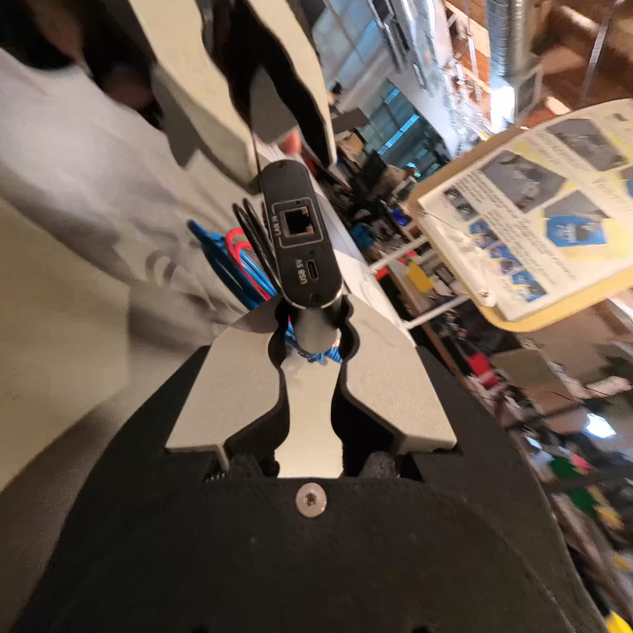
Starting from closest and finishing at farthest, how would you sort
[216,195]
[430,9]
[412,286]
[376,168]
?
1. [216,195]
2. [412,286]
3. [376,168]
4. [430,9]

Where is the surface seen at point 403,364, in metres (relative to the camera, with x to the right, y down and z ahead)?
(0.028, 0.015, 0.086)

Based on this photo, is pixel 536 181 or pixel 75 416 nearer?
pixel 75 416

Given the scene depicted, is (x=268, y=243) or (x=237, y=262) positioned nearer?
(x=268, y=243)

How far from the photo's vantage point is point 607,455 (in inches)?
105.06

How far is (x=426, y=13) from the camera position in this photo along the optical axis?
4356 mm

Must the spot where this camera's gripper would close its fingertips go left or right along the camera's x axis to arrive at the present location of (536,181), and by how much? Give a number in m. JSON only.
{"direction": "right", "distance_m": 0.369}

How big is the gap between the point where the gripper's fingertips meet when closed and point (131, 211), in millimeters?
178

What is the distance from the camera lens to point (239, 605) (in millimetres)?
38

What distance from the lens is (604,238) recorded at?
0.389 metres

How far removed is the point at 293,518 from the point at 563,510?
188.5 cm

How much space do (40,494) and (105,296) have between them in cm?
10.2

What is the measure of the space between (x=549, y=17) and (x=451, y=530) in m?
5.817

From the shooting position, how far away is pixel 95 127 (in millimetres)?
235

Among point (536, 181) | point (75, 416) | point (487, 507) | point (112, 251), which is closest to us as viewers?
point (487, 507)

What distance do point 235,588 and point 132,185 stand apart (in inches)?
11.23

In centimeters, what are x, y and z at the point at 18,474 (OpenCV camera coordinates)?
(-11.3, 6.0, 10.1)

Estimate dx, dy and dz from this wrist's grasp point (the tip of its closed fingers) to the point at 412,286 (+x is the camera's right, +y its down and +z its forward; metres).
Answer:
(0.684, -0.202, 1.751)

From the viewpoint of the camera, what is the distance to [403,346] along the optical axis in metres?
0.093

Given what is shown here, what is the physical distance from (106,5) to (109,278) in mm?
127

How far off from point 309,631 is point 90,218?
240 mm

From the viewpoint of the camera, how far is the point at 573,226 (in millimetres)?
408

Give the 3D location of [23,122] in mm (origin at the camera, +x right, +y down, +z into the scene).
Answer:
(-206, -137, 187)

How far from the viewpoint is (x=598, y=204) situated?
0.403 meters

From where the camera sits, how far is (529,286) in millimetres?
416

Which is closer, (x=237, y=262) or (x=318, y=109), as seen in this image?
(x=318, y=109)

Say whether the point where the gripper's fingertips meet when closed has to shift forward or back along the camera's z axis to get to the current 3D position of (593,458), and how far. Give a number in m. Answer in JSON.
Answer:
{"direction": "forward", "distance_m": 2.581}
